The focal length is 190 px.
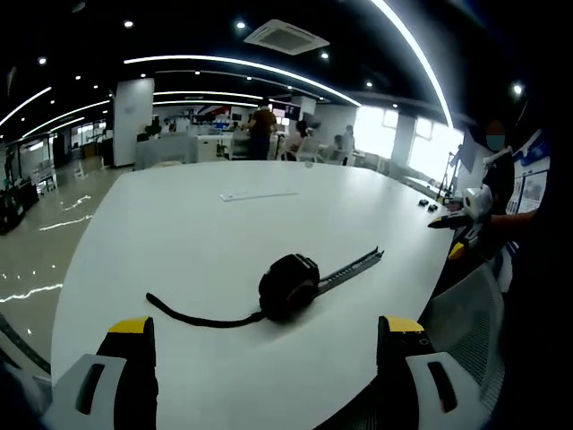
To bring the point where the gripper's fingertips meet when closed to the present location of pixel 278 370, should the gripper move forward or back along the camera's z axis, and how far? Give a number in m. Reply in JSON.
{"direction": "forward", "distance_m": 0.067}

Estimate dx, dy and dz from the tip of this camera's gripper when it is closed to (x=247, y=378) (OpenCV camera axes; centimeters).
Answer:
(-3.6, 11.7, 5.3)

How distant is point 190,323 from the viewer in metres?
0.219

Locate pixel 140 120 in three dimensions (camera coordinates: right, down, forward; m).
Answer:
(-3.852, -3.048, 3.765)

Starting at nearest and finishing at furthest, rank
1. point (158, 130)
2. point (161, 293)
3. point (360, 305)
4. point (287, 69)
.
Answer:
point (161, 293), point (360, 305), point (158, 130), point (287, 69)

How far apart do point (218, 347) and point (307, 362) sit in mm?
115

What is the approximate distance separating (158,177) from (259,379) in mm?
871

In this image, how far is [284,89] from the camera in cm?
546.9

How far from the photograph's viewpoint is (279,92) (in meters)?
5.803

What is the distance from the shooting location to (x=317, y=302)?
28.7 centimetres

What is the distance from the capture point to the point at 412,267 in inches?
15.46

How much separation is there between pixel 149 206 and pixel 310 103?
7346 mm

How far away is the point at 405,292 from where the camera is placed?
0.314 metres

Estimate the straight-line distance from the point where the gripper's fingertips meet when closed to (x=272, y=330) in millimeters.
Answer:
145

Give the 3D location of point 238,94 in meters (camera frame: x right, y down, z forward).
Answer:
(-1.242, -4.496, 5.225)

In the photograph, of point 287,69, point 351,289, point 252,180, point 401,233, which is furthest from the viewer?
point 287,69

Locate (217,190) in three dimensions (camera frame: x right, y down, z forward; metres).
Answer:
(-0.210, -0.134, 0.658)

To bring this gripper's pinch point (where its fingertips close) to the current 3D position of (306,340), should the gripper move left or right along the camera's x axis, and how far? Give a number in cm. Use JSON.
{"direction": "right", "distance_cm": 3.9}

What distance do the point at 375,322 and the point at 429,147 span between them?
5.249 metres

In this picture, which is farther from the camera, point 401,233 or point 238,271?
point 401,233

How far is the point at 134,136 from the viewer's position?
3816 millimetres

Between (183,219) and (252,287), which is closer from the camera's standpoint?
(252,287)

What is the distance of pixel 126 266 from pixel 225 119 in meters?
6.297

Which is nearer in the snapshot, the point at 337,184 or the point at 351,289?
the point at 351,289

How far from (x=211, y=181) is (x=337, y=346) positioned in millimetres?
729

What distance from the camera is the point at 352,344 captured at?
21.9 centimetres

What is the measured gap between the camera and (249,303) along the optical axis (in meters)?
0.271
